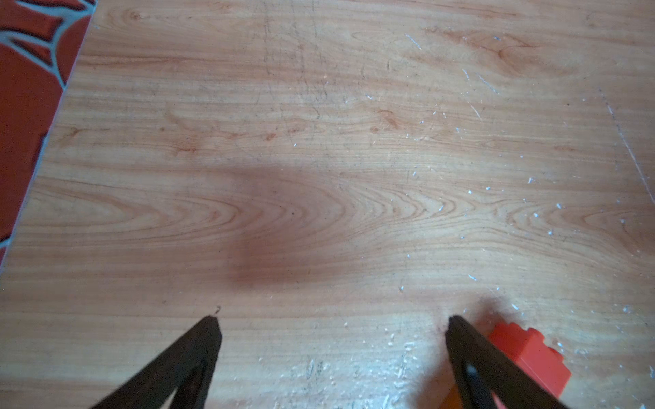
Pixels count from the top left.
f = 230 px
I'd like the distance from the camera to the spot at column 598, row 379. Roughly is fine.

Estimated at 178 mm.

Compute the norm of the vector from the spot at column 128, row 298 to the spot at column 598, row 379. Roughly is fine.

roughly 359 mm

is the spot at column 442, row 208 further away than 500 mm from cam
Yes or no?

no

